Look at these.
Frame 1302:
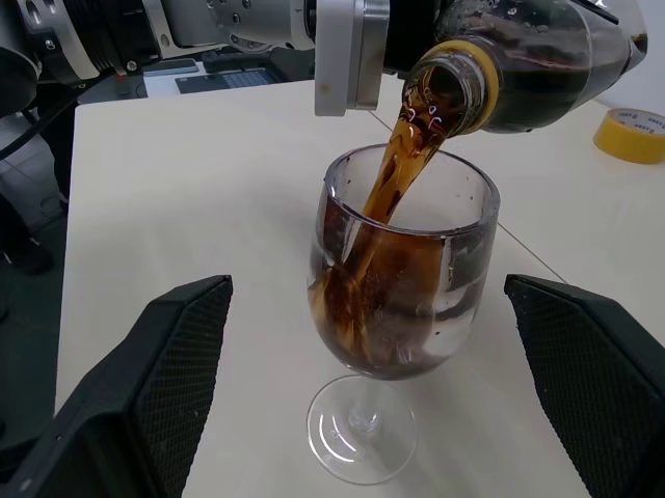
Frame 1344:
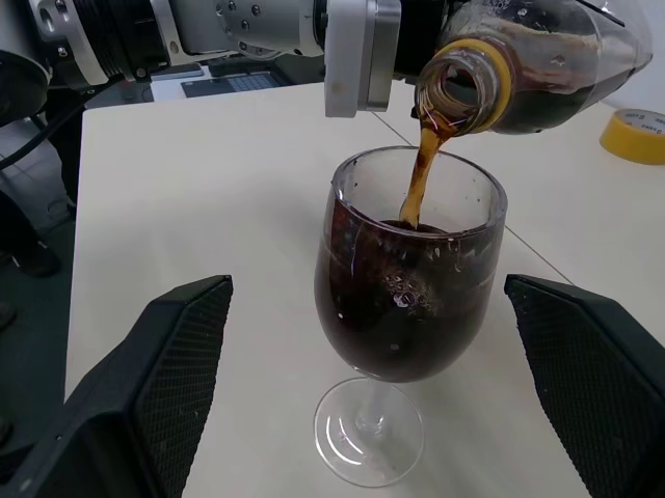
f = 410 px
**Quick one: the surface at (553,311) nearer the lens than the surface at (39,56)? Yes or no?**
yes

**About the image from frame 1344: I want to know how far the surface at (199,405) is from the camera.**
The depth at the surface at (199,405) is 3.0 inches.

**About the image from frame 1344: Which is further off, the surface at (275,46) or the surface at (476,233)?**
In terms of distance to the camera, between the surface at (275,46) and the surface at (476,233) the larger belongs to the surface at (275,46).

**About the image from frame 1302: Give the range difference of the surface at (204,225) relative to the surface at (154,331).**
The surface at (204,225) is more remote from the camera than the surface at (154,331) by 12.1 inches.

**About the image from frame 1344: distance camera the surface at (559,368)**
The depth of the surface at (559,368) is 3.1 inches.

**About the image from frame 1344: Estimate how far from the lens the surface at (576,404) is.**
The camera is separated from the surface at (576,404) by 2.9 inches.

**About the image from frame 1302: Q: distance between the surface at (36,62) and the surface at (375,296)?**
The real-world distance between the surface at (36,62) and the surface at (375,296) is approximately 9.0 inches.

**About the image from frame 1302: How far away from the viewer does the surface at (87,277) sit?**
The depth of the surface at (87,277) is 12.8 inches.

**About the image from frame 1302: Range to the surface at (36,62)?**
The surface at (36,62) appears at a camera distance of 8.7 inches.

